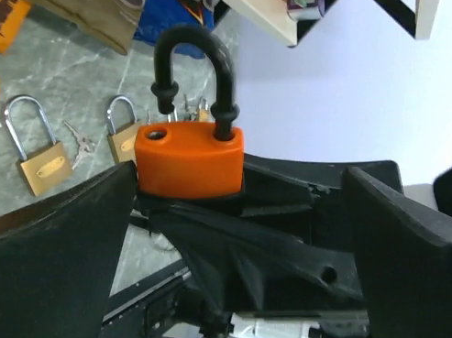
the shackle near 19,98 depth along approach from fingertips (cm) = 19.6
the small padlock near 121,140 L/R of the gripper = left
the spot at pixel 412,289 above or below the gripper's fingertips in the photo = below
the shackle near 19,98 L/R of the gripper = left
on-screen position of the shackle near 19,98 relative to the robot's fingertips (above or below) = above
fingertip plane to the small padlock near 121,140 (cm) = 24.2
